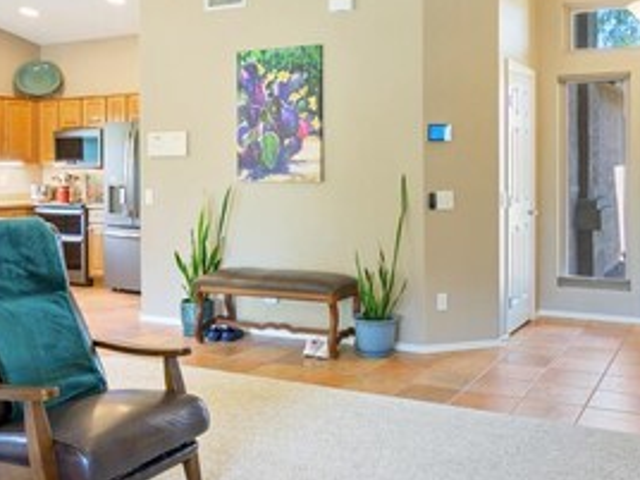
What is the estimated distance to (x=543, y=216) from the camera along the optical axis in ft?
20.7

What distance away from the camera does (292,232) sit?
5502 millimetres

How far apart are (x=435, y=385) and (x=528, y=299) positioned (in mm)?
2093

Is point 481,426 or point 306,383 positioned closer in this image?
point 481,426

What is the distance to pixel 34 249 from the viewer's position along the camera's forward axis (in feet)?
9.79

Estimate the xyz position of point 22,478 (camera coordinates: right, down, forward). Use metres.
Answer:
(-0.95, 0.76, 2.44)

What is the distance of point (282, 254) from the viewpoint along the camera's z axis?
5565 millimetres

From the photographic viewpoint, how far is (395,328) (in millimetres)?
5070

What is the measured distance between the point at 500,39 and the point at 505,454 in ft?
10.1

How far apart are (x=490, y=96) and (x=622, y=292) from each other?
2.27m

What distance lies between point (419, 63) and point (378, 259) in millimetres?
1426

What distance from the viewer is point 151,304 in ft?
20.6

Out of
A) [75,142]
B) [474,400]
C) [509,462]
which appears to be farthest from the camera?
[75,142]

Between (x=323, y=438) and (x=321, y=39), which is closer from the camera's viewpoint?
(x=323, y=438)

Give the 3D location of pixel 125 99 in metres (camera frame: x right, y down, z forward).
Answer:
(-2.26, -1.67, 8.37)

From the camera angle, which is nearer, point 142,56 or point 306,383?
point 306,383

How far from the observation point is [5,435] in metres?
2.55

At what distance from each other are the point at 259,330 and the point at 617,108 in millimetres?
3583

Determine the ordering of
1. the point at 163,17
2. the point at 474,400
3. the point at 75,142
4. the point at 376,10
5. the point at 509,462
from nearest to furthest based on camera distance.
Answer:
the point at 509,462
the point at 474,400
the point at 376,10
the point at 163,17
the point at 75,142

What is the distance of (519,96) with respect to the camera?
5.68m

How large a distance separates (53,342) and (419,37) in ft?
10.4

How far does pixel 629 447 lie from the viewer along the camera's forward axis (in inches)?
132

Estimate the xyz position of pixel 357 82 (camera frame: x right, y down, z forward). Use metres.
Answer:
(0.28, -1.16, 5.13)
